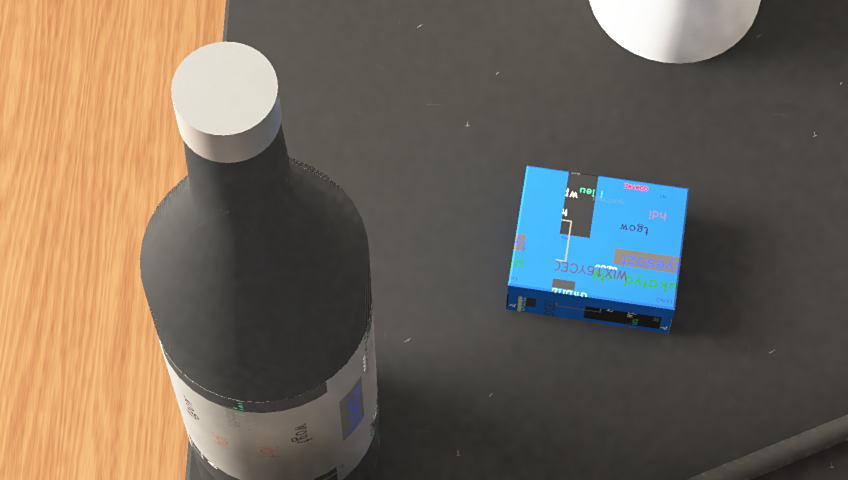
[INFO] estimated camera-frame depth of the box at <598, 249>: 86.9 cm.
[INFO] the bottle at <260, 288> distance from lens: 65.5 cm.
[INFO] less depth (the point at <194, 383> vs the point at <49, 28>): The point at <194, 383>.
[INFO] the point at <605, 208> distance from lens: 87.7 cm.
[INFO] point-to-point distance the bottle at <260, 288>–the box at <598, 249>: 24.7 cm.
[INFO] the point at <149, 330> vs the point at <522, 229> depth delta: 103.4 cm.
